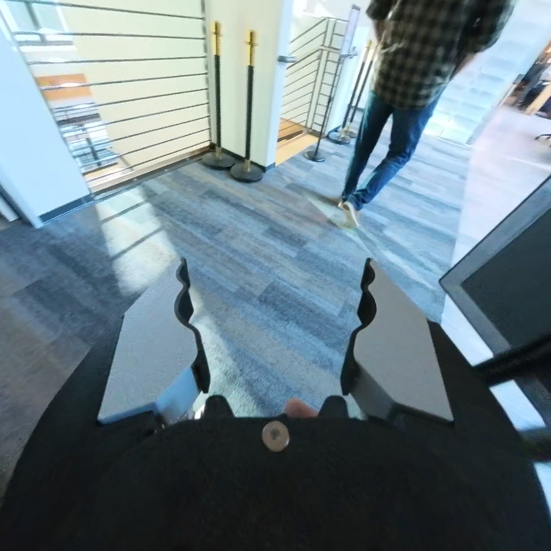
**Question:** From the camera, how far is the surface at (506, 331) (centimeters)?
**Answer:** approximately 24.8 centimeters

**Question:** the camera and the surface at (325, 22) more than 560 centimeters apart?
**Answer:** no

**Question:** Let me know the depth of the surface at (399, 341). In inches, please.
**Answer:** approximately 3.0 inches

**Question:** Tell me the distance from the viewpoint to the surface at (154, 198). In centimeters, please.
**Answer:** approximately 185.6 centimeters

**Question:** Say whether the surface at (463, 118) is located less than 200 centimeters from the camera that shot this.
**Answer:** no

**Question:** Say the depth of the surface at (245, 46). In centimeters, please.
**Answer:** approximately 177.9 centimeters

